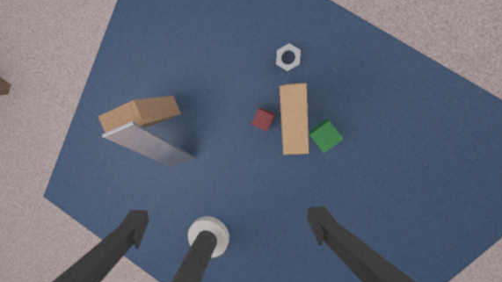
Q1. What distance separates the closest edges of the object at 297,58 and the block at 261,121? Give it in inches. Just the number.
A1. 3.1

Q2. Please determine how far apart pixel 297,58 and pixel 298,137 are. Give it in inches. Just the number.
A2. 8.3

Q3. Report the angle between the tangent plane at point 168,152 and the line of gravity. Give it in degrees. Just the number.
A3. 34

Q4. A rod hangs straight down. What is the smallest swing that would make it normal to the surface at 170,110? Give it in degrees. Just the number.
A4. 90

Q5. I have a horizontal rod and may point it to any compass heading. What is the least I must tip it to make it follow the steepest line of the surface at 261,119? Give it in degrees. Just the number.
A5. 0

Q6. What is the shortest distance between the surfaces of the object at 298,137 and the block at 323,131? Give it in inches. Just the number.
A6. 0.6

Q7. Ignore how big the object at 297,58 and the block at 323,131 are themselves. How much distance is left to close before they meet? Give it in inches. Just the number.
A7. 4.2

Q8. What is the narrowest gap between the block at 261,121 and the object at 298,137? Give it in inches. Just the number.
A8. 0.8

